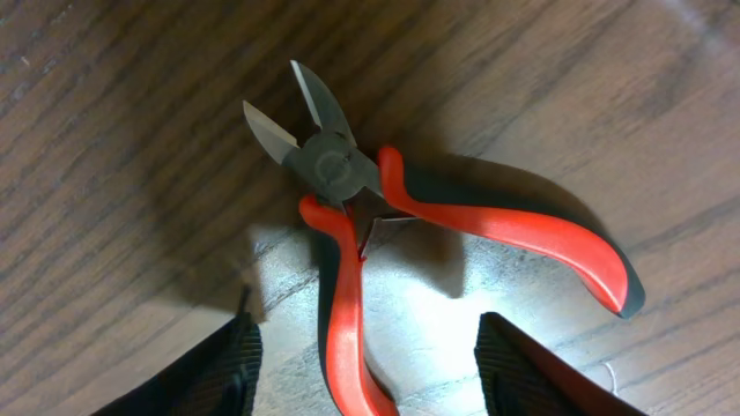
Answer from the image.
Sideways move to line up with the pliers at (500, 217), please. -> Right: 0.030 meters.
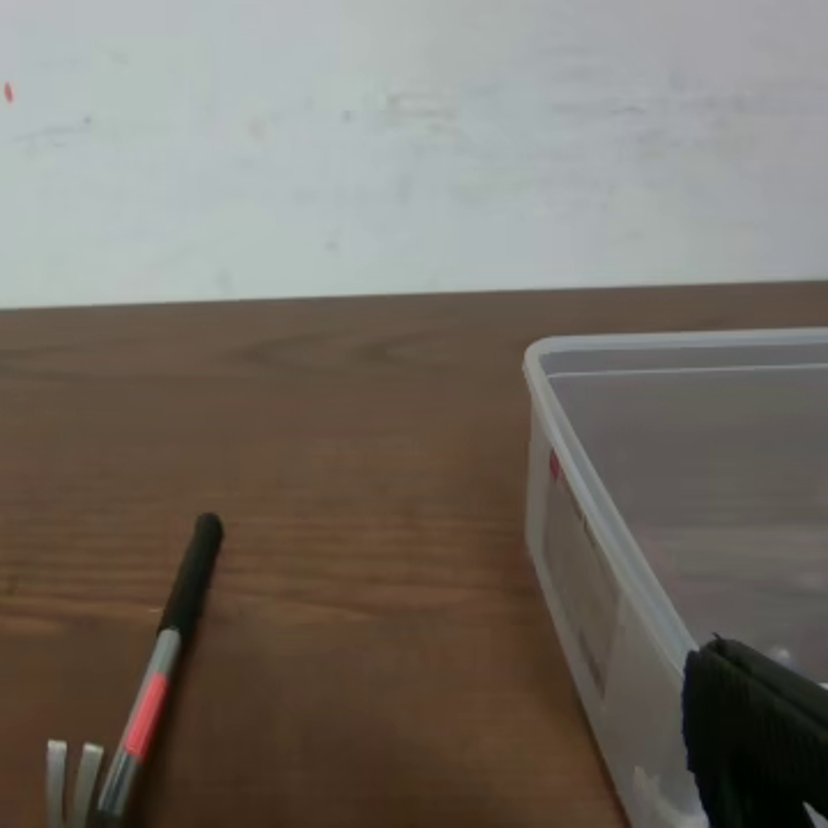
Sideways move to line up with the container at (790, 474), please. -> Right: 0.225 meters.
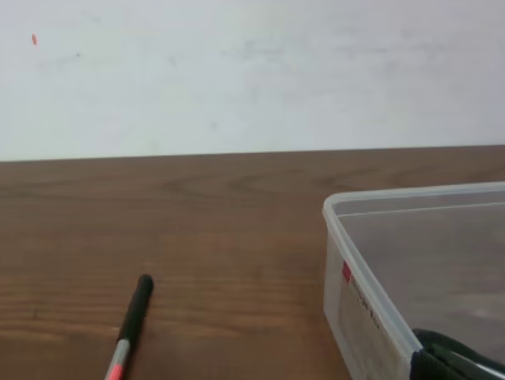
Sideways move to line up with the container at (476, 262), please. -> Right: 0.235 meters.
